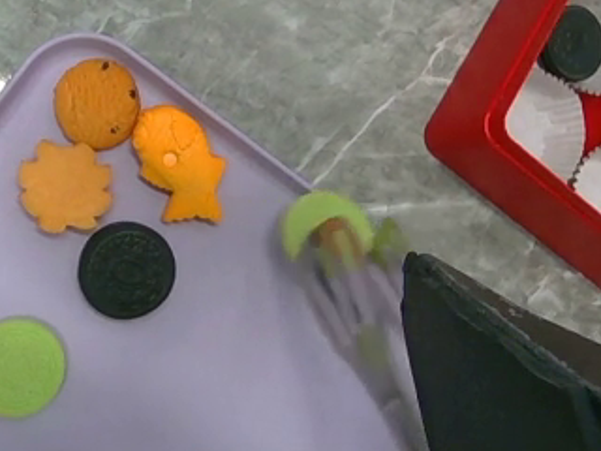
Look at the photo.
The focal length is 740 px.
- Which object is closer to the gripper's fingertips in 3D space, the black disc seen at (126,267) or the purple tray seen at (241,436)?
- The black disc.
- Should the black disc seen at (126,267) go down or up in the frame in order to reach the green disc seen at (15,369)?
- Down.
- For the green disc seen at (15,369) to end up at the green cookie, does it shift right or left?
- Right.
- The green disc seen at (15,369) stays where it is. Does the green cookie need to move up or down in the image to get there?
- Down.
